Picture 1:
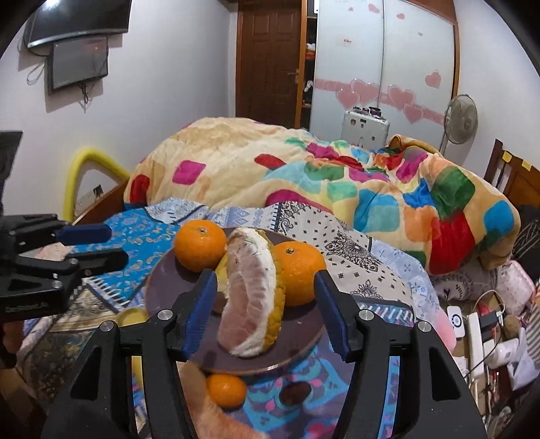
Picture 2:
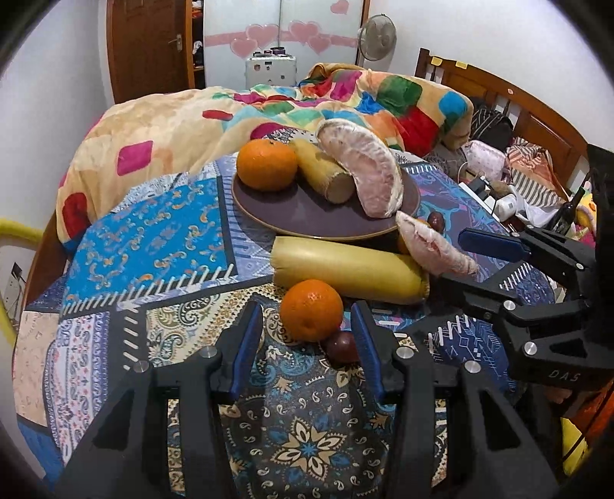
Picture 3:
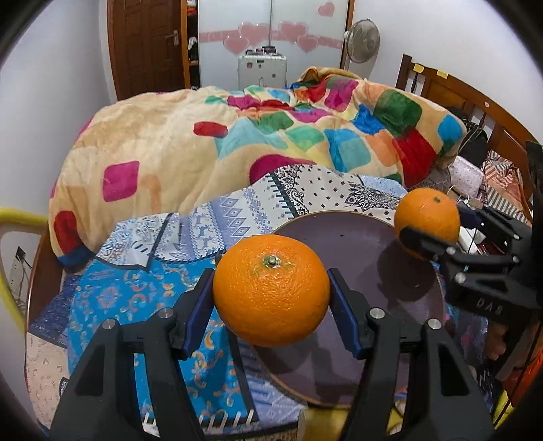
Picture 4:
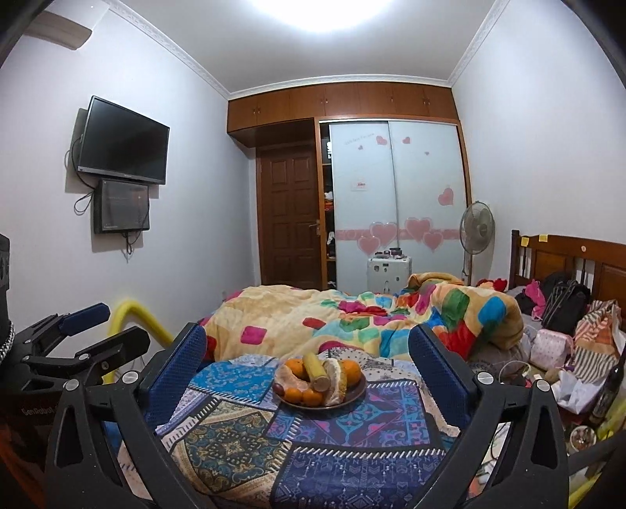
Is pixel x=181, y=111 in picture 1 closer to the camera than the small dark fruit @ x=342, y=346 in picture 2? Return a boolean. false
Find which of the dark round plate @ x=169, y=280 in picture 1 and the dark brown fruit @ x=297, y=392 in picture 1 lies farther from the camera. the dark round plate
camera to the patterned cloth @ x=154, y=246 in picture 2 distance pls 7.4 inches
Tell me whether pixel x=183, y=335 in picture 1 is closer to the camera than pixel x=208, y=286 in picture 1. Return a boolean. true
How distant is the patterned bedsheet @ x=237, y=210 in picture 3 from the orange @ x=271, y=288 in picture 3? 9.7 inches
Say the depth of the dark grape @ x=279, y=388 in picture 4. 17.0 inches
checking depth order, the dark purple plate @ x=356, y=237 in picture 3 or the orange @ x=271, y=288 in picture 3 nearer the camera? the orange
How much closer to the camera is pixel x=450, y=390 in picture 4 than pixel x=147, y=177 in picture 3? 10.8 inches
